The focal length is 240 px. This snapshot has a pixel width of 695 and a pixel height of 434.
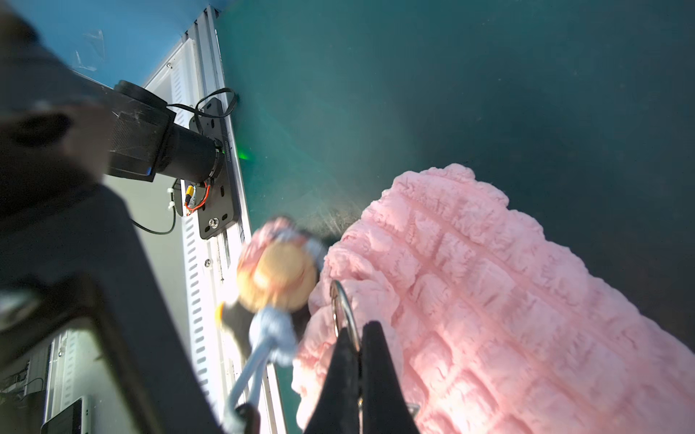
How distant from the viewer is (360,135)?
0.253m

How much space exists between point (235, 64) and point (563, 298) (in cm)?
47.1

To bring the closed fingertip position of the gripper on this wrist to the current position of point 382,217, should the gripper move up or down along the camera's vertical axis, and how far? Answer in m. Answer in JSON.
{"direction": "up", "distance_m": 0.044}

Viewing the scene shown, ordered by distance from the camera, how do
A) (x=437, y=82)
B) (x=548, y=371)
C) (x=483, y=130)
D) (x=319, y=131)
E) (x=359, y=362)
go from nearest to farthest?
1. (x=359, y=362)
2. (x=548, y=371)
3. (x=483, y=130)
4. (x=437, y=82)
5. (x=319, y=131)

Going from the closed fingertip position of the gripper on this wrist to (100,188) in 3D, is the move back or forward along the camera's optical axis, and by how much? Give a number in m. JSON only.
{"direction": "back", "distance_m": 0.041}

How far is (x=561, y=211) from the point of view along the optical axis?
0.545ft

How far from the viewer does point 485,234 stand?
0.516 feet

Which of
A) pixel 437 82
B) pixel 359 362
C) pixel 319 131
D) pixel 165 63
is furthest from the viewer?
pixel 165 63

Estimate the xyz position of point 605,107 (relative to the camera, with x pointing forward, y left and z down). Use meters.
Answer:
(0.165, -0.176, -0.063)

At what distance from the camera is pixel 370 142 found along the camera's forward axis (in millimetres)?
246

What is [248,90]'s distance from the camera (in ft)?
1.178

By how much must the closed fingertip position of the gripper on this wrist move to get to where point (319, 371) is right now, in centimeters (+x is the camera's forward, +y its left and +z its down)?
(3.9, 1.6, 3.4)

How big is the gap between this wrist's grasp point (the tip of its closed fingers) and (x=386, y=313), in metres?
0.054

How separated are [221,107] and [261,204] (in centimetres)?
18.4

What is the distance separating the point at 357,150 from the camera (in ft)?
0.823

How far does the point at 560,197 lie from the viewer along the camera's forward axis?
0.168 metres

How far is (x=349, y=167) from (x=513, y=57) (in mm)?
162

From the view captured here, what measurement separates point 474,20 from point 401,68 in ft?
0.232

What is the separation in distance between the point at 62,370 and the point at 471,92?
814 mm

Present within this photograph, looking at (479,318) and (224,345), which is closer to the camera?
(479,318)

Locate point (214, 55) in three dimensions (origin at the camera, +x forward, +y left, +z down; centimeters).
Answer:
(42.3, 23.1, -24.6)

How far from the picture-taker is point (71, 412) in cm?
41.0

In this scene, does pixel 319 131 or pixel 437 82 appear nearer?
pixel 437 82

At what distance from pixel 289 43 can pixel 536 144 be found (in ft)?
1.035

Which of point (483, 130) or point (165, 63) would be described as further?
point (165, 63)

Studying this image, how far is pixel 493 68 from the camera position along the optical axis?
203 mm

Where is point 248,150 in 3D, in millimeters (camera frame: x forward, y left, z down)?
(332, 134, -72)
